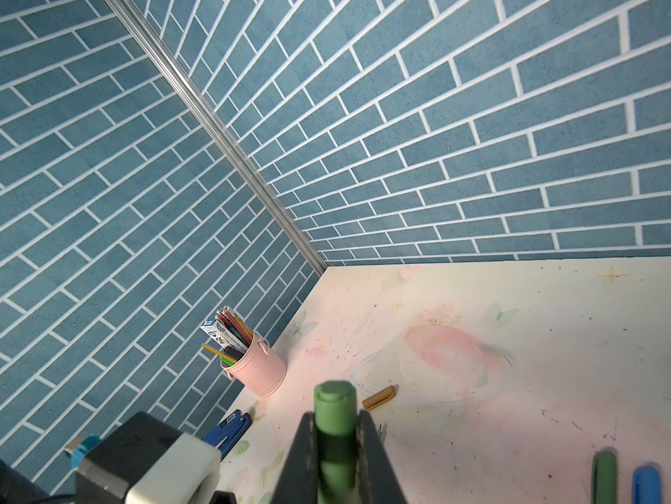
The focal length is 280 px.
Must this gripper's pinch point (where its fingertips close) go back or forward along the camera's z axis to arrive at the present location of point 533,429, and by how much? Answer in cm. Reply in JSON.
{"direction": "forward", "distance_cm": 23.5}

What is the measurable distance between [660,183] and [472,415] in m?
0.35

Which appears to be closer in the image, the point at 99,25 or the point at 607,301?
the point at 607,301

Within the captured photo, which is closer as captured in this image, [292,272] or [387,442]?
[387,442]

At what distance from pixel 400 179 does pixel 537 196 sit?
21.8cm

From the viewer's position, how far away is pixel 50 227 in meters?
0.52

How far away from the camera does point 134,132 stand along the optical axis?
622mm

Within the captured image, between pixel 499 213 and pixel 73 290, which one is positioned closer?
pixel 499 213

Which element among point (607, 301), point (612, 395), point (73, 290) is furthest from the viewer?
point (73, 290)

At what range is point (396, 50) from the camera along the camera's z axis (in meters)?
0.41

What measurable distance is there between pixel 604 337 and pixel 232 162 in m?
0.80

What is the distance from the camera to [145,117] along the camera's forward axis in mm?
637

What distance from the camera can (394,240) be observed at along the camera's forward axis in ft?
2.19

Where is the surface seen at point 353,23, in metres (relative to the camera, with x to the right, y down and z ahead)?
(0.025, -0.301, 0.412)

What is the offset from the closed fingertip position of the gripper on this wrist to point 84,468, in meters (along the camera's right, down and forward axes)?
(-0.106, 0.032, 0.022)

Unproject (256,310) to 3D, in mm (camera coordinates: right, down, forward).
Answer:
(-221, 154, 784)

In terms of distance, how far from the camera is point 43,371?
0.50 meters

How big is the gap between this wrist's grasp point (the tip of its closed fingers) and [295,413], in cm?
51.7

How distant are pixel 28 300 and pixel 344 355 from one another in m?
0.59

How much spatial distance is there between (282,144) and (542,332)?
1.950 feet

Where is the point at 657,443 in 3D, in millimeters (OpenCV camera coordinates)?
(309, 171, 271)

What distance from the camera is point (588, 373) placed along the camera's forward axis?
34.0cm

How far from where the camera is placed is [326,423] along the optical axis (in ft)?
0.27

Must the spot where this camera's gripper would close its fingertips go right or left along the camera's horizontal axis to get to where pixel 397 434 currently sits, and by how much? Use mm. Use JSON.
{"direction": "right", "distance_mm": 92}

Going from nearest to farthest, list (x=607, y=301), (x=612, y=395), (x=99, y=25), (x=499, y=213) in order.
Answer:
(x=612, y=395) < (x=607, y=301) < (x=499, y=213) < (x=99, y=25)

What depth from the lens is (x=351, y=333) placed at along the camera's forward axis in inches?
24.34

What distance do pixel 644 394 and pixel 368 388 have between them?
0.34 metres
